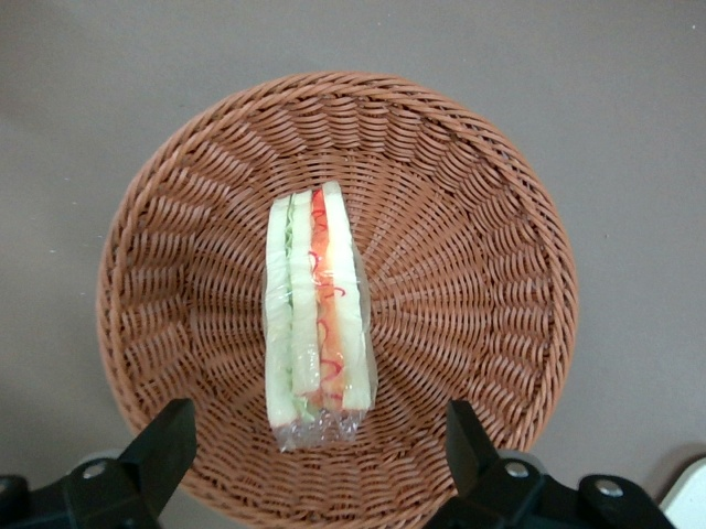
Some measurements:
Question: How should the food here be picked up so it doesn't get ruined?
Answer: Gently, by the sides, without squeezing.

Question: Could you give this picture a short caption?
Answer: A wrapped sandwich rests in a round woven basket beneath a robot's gripper.

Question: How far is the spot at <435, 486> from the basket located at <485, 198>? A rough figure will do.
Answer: Measured point to point, the spot at <435, 486> and the basket located at <485, 198> are 193 mm apart.

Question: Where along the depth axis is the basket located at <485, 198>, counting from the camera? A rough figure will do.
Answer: The distance from the camera to the basket located at <485, 198> is 280 mm.

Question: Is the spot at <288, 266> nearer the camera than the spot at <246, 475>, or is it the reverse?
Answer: Between the spot at <246, 475> and the spot at <288, 266>, the nearer to the camera turns out to be the spot at <288, 266>.

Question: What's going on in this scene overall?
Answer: A round, reddish-brown wicker basket sits on a plain grey surface with a sandwich in clear wrapping inside it. Two black gripper fingers reach in from the bottom edge, and part of a white object shows at the lower right.

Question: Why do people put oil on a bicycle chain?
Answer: Oil reduces friction and wear and helps keep the chain from rusting.

